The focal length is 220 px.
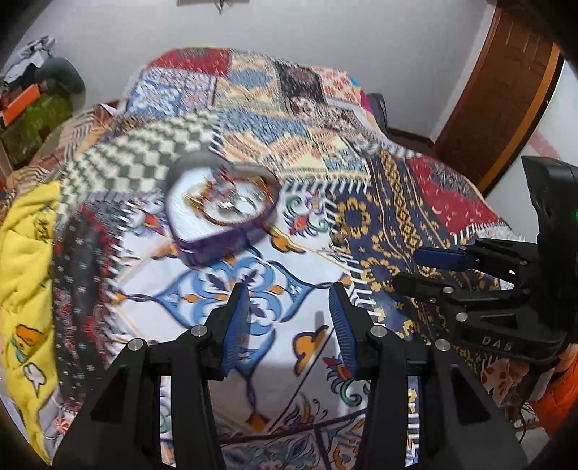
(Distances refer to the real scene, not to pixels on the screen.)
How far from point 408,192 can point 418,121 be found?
6.331 feet

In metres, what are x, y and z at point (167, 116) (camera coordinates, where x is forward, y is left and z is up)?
(0.355, 0.250, 0.237)

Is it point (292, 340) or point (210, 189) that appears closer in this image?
point (292, 340)

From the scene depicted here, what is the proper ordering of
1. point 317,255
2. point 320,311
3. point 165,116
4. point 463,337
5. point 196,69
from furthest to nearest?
point 196,69
point 165,116
point 317,255
point 320,311
point 463,337

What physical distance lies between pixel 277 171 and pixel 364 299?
0.142 m

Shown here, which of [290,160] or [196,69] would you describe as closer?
[290,160]

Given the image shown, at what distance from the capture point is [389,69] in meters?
1.159

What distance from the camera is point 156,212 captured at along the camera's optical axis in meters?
0.166

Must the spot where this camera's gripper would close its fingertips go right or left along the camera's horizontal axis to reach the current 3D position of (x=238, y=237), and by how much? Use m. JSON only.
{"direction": "left", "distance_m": 0.038}

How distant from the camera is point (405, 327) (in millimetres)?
147

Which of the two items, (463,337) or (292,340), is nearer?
(463,337)

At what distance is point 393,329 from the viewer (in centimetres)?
14.6

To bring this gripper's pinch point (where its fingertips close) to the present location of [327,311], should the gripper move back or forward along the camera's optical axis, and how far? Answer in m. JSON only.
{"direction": "forward", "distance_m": 0.025}

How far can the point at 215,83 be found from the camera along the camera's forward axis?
0.452 metres

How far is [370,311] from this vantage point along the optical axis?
0.158m

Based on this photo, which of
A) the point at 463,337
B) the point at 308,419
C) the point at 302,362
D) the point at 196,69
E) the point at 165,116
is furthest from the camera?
the point at 196,69

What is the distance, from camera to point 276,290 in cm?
15.5

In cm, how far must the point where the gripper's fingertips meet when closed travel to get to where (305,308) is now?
3.2

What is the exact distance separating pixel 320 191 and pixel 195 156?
0.405 feet

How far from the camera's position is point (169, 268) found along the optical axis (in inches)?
5.74

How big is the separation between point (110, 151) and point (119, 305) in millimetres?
215

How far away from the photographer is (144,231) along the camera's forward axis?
15.4 centimetres

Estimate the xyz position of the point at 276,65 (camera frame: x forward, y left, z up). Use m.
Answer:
(0.540, 0.042, 0.514)

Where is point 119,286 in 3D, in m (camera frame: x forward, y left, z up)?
(0.123, 0.124, -0.039)

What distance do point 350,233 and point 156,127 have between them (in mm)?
256

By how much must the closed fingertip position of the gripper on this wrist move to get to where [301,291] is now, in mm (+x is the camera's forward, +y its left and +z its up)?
(31, -9, -9)

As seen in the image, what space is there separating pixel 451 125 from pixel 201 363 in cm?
228.1
